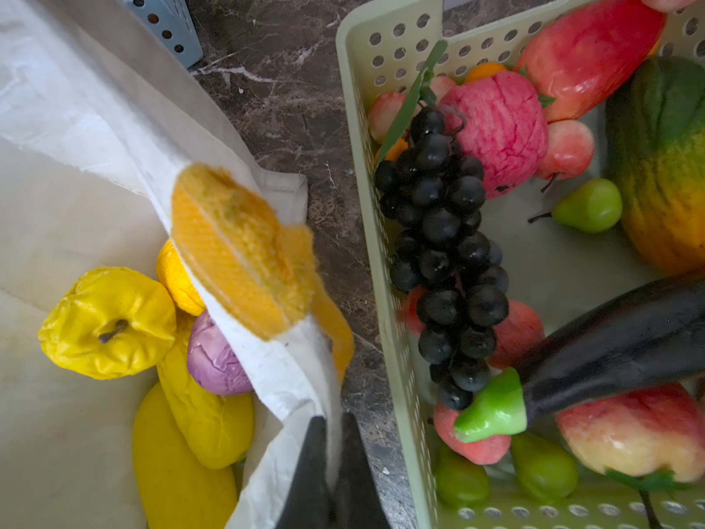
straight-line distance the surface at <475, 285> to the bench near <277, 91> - 9.8 inches.
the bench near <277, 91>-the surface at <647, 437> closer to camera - The surface at <647, 437>.
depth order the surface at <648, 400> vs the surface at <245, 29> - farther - The surface at <245, 29>.
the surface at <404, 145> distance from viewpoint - 6.9 inches.
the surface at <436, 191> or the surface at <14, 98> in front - The surface at <14, 98>.
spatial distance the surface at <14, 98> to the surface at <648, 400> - 11.3 inches.
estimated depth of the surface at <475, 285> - 5.9 inches.
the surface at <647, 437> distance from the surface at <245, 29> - 16.6 inches.
